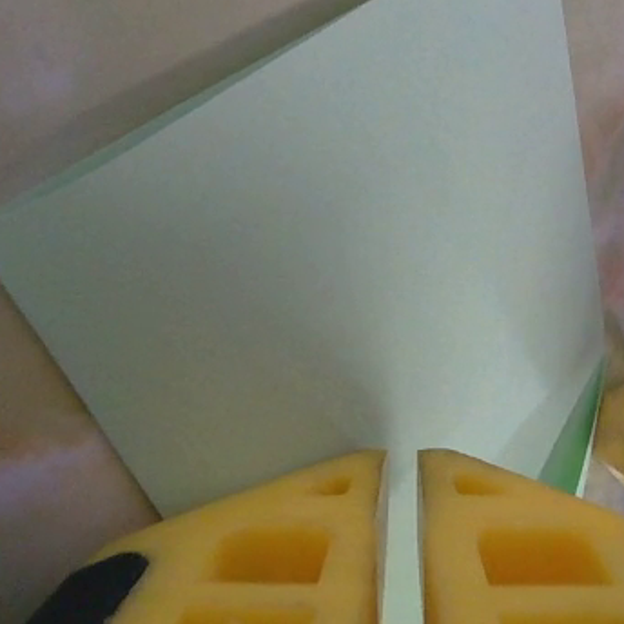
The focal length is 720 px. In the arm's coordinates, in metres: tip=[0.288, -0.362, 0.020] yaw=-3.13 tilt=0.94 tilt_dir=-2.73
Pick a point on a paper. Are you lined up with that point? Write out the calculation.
Paper: at (358, 254)
Spot straight below the gripper: (365, 425)
Gap right in the image: about -0.003 m
Gap up in the image: about 0.025 m
Image right, in the arm's axes = (cos(yaw), sin(yaw)) = (cos(-3.13), sin(-3.13)) = (-1.000, -0.012)
Image up, in the arm's axes = (-sin(yaw), cos(yaw)) = (0.012, -1.000)
Move = gap right * image right + gap up * image up = -0.003 * (-1.000, -0.012) + 0.025 * (0.012, -1.000) = (0.003, -0.025) m
Target = tip + move = (0.288, -0.362) + (0.003, -0.025) = (0.291, -0.387) m
Length of the move = sqrt(0.003^2 + (-0.025)^2) = 0.025 m
Lined up (within 0.02 m)? 0.025 >= 0.02, so no
